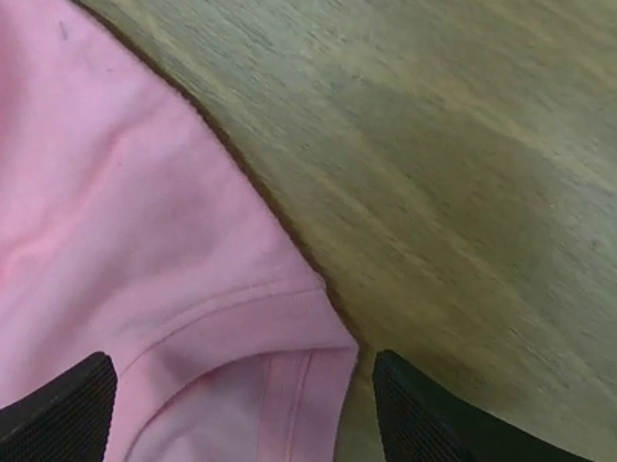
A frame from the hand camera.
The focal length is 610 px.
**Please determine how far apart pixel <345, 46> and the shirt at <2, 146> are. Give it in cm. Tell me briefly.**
Looks like 10.2 cm.

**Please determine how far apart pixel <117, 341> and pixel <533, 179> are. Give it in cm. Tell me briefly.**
Looks like 12.1 cm.

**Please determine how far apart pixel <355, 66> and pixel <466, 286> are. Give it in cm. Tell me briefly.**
Looks like 6.1 cm.

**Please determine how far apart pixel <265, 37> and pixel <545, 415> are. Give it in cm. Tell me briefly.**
Looks like 12.0 cm.

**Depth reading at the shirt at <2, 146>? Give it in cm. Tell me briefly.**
17.2 cm.

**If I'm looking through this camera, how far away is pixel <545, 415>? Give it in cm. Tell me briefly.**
Looks like 15.7 cm.

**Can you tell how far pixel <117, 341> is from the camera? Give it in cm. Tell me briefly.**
Roughly 17.3 cm from the viewpoint.

